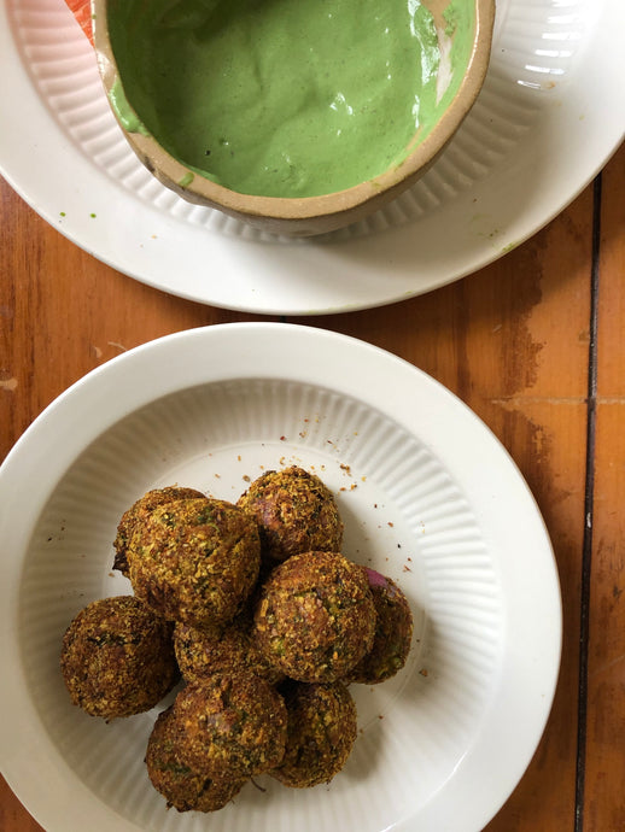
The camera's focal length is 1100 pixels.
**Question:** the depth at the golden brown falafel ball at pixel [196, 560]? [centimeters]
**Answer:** 37.0 cm.

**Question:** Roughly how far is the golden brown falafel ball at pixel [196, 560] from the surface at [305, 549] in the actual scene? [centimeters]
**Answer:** 4.7 cm.

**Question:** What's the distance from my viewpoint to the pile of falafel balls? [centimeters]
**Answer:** 39.7 cm.

